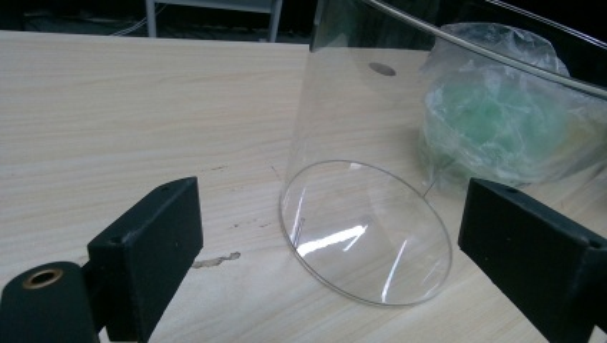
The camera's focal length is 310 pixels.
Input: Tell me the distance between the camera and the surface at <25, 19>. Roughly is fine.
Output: 1683 mm.
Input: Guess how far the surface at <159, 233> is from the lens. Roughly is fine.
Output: 70 mm.
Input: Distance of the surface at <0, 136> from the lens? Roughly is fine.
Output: 225 mm.
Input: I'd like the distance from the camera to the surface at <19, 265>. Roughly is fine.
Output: 165 mm.
